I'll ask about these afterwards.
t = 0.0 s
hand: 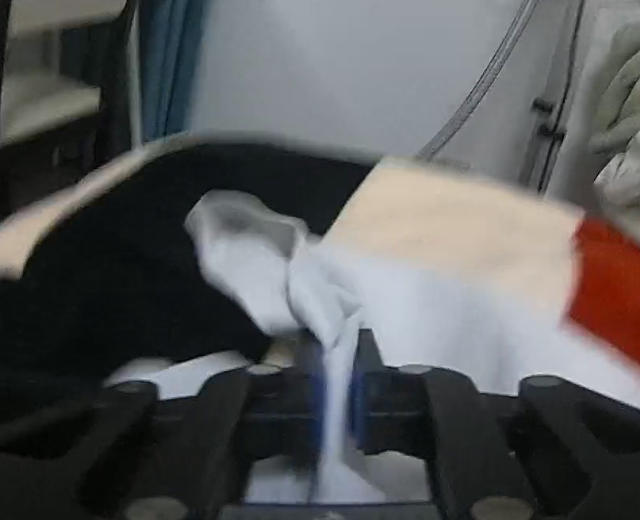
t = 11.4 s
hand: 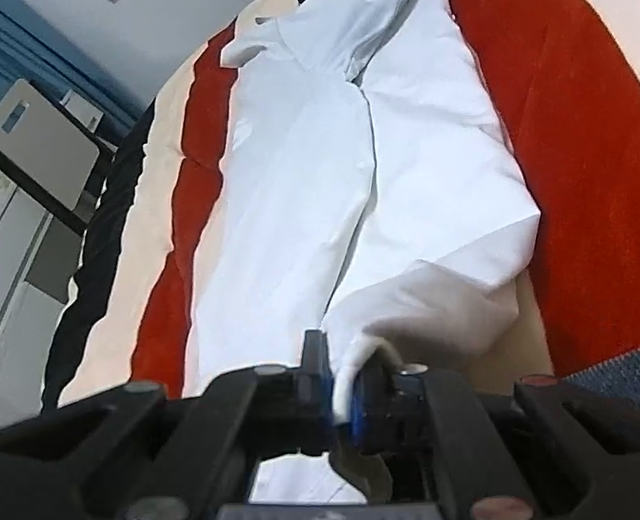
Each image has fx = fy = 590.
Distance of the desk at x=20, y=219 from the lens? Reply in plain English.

Relative to the camera, the desk at x=20, y=219 sits at a depth of 1.53 m.

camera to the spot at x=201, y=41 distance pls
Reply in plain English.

Judging by eye, the spot at x=201, y=41 is 1.98 m from the camera.

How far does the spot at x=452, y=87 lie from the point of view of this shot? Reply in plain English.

The estimated depth of the spot at x=452, y=87 from the camera is 0.36 m.

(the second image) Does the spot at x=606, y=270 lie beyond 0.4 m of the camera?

No

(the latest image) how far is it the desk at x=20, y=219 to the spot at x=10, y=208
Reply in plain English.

From the desk at x=20, y=219 to the spot at x=10, y=208 it is 0.04 m.

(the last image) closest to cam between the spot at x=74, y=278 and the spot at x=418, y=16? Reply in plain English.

Of the spot at x=74, y=278 and the spot at x=418, y=16, nearest the camera position is the spot at x=418, y=16.

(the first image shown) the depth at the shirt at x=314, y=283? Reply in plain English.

Judging by eye, the shirt at x=314, y=283 is 0.16 m from the camera.

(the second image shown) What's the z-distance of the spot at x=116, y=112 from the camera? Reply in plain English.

The z-distance from the camera to the spot at x=116, y=112 is 2.06 m.

